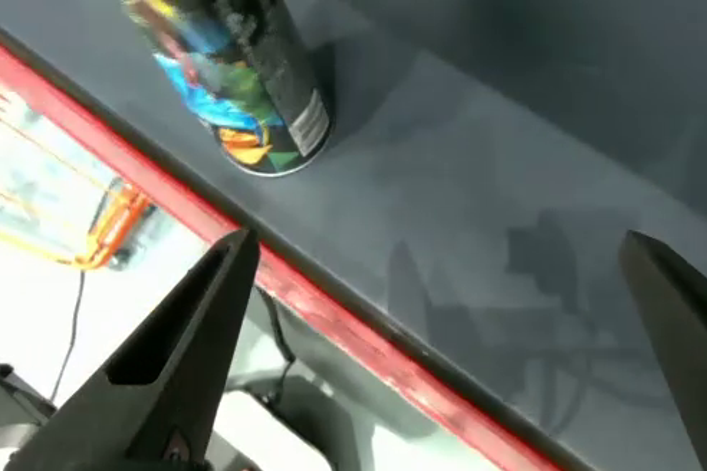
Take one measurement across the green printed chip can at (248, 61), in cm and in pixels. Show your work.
Actual size ≈ 6.2 cm
Edges: (183, 100), (297, 33)
Size in the image = √((297 - 183)² + (100 - 33)²) = 132 px
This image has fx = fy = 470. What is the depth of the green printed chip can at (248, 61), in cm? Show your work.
Depth = focal length × actual size / size in the image = 470 × 6.2 / 132 = 22.1 cm
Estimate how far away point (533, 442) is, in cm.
23.9
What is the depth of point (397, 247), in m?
0.265
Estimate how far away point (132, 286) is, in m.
1.237
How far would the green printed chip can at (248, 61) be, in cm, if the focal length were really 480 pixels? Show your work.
Depth = focal length × actual size / size in the image = 480 × 6.2 / 132 = 22.5 cm
